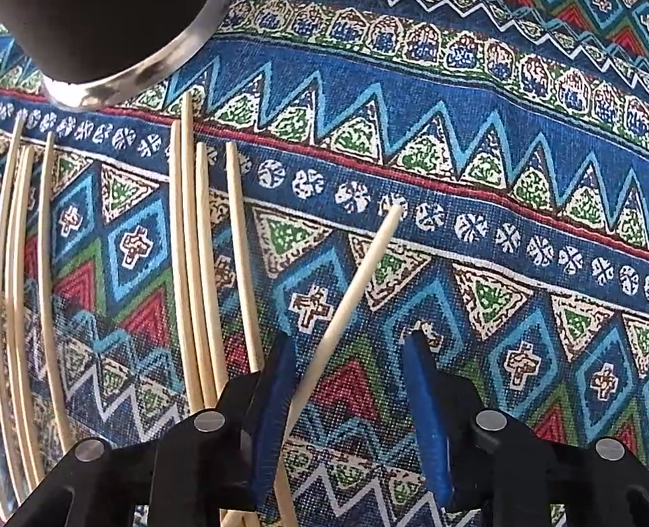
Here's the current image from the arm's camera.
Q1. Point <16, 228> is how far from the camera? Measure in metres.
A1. It's 0.148 m away.

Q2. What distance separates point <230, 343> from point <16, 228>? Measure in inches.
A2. Around 4.7 in.

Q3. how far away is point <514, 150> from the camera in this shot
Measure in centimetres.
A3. Somewhere near 13.3 cm.

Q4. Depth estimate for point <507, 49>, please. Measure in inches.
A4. The depth is 5.7 in.

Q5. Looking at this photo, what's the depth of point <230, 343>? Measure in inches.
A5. Roughly 5.1 in from the viewpoint.

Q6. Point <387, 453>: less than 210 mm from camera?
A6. yes

